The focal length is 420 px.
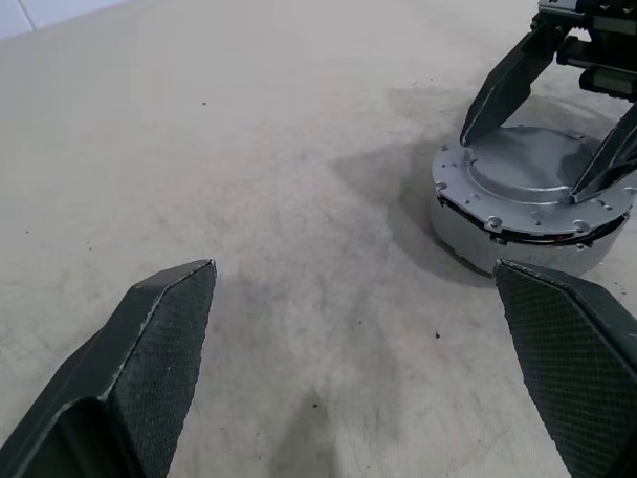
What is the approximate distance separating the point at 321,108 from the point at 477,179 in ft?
0.572

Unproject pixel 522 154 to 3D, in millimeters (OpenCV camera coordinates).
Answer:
(98, -40, 198)

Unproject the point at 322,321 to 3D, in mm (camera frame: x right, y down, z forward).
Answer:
(2, 38, 193)

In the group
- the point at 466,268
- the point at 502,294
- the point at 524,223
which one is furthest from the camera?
the point at 466,268

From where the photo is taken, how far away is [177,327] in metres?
0.078

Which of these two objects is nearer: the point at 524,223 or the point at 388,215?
the point at 524,223

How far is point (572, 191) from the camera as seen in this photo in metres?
0.176

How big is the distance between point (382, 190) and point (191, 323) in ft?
0.604

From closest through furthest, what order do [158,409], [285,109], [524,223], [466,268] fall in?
[158,409]
[524,223]
[466,268]
[285,109]

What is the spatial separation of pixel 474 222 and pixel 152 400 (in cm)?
15.6

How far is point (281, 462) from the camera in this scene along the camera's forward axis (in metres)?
0.152

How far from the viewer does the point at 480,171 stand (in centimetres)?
19.4

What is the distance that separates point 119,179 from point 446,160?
217 mm

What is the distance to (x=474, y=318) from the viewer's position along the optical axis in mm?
189

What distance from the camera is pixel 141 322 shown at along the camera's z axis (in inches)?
2.63

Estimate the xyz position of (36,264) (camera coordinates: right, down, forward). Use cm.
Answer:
(-16.1, 1.5, 23.6)

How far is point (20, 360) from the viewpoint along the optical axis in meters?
0.192

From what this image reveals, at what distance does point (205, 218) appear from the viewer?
25.3 cm

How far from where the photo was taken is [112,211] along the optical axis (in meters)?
0.264

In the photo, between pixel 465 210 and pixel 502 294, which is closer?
pixel 502 294

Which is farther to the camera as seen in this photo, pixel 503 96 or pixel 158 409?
pixel 503 96
